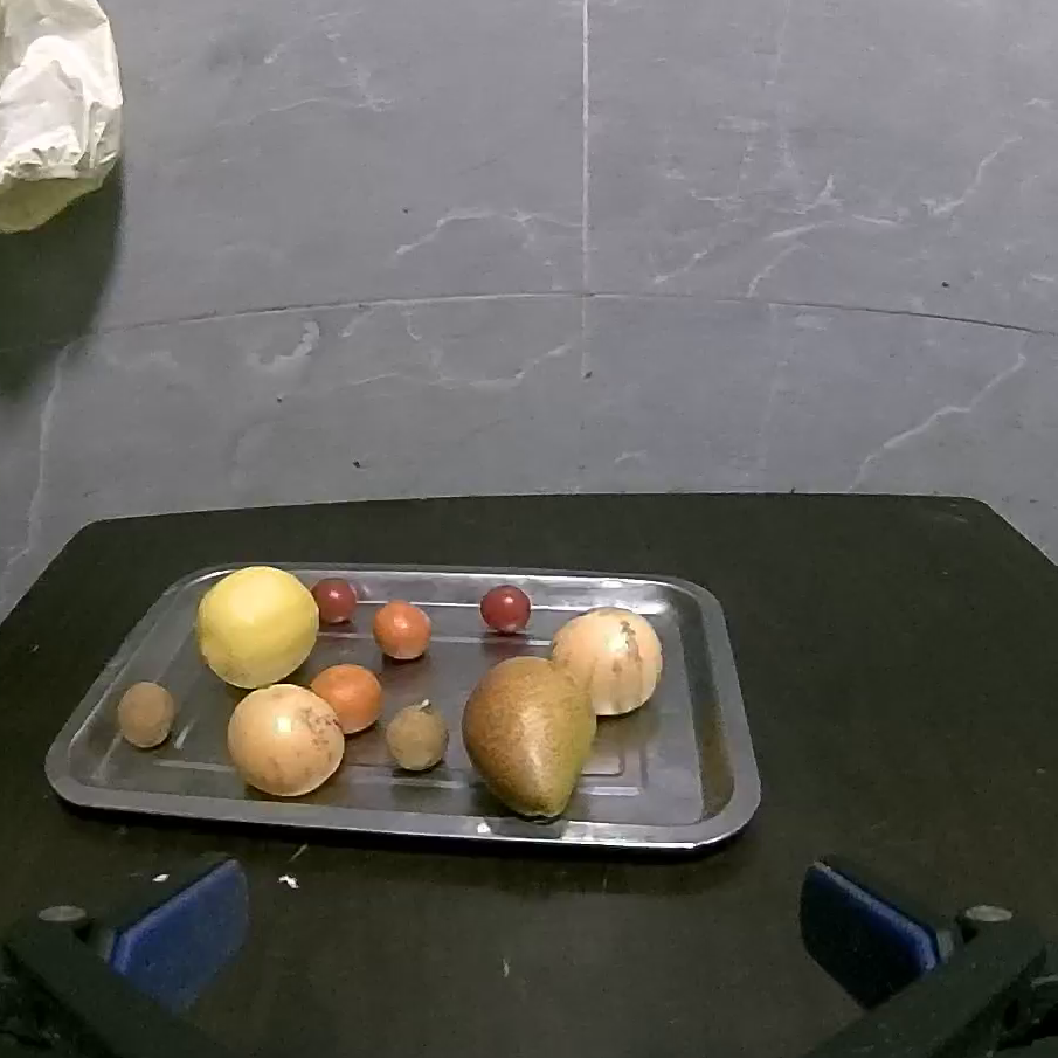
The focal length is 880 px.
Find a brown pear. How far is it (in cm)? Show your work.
Pixel: (525, 714)
Edges: (498, 797), (554, 664)
Size in the image = sqrt((554 - 498)^2 + (797 - 664)^2) = 144 px
True size: about 5.5 cm
Depth = focal length * true size / size in the image = 880 * 5.5 / 144 = 33.6 cm
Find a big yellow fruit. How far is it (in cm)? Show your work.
Pixel: (258, 619)
Edges: (201, 653), (312, 598)
Size in the image = sqrt((312 - 201)^2 + (653 - 598)^2) = 124 px
True size: about 5.7 cm
Depth = focal length * true size / size in the image = 880 * 5.7 / 124 = 40.5 cm
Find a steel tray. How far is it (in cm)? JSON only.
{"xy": [668, 782], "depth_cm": 34.6}
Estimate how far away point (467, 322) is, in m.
0.522
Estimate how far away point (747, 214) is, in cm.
48.7
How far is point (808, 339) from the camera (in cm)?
52.9
